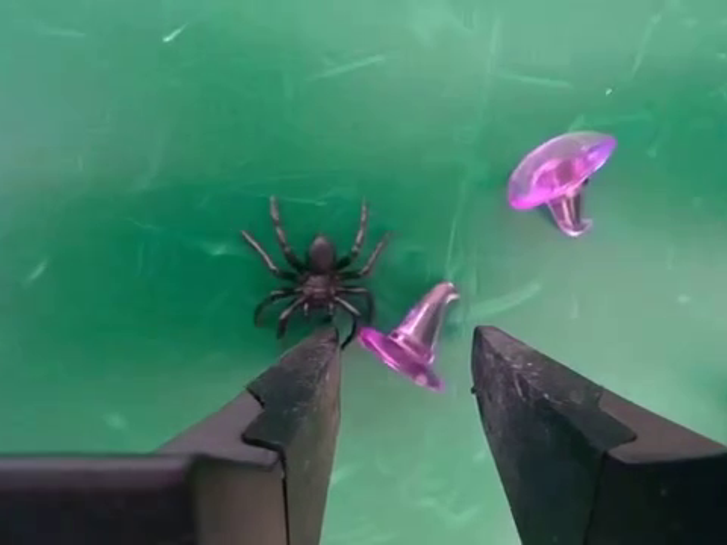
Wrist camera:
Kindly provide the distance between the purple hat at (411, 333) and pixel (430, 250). About 0.7 in.
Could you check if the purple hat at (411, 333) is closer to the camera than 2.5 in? No.
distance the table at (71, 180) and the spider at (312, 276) About 1.9 in.
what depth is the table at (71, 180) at About 3.5 in.
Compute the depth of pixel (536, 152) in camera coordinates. About 4.2 in.
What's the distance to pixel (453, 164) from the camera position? About 4.0 in.
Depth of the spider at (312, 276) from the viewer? About 4.1 in.
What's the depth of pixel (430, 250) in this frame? About 4.3 in.
